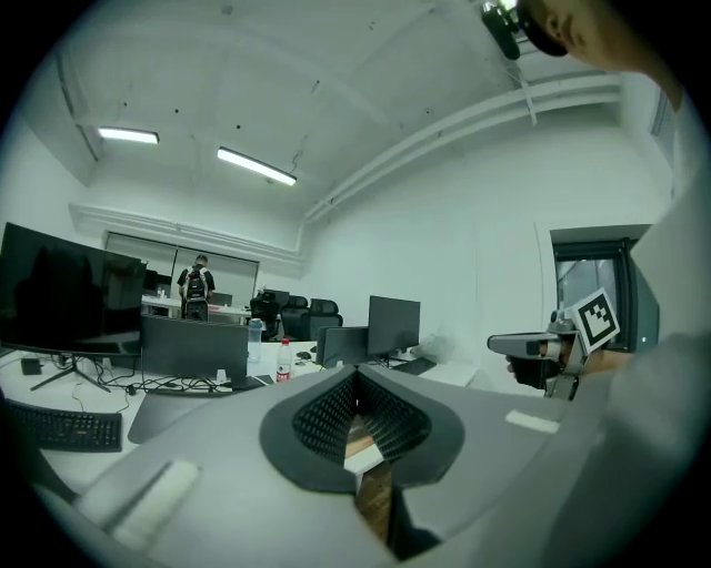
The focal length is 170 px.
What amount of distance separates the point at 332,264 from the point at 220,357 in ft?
8.17

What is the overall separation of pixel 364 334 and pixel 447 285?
35.46 inches

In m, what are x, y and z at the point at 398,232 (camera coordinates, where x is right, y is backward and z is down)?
(0.530, -1.952, -0.621)

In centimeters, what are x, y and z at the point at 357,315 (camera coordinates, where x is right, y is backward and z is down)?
(3.4, -227.1, 44.8)

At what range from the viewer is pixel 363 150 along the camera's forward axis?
2.18 meters

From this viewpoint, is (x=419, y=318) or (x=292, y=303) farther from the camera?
(x=292, y=303)

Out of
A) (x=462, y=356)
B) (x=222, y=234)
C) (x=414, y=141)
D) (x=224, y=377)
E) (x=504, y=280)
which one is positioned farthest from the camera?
(x=222, y=234)

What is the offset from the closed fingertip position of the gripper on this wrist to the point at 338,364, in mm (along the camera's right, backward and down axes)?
(-105, -818, 428)

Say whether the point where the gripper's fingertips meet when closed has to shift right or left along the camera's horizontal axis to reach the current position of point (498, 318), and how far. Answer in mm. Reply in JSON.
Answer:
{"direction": "right", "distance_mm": 1079}

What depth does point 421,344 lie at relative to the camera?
1241mm

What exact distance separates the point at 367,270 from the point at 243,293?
2.82 m

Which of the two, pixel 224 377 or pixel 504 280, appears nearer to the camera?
pixel 224 377

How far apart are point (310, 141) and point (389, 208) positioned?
1.61m

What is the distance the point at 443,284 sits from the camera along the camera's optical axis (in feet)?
4.69

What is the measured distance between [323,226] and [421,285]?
266.4 cm

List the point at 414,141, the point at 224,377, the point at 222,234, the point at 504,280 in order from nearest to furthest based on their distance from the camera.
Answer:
the point at 224,377
the point at 504,280
the point at 414,141
the point at 222,234

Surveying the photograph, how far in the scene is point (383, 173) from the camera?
1.91 meters

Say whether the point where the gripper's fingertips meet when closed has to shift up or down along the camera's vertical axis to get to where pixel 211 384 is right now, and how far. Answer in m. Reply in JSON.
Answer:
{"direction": "down", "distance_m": 0.355}

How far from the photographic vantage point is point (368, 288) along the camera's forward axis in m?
2.19

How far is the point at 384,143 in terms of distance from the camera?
200.6 cm

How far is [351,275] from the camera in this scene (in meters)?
2.50

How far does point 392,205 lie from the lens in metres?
2.08

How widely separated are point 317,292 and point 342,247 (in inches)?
40.35

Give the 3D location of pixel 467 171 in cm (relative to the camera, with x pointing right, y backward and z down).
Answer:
(114.8, -132.8, -114.7)

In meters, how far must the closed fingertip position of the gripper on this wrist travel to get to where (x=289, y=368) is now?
0.68

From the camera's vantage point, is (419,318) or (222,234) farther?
(222,234)

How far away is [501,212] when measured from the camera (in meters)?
1.07
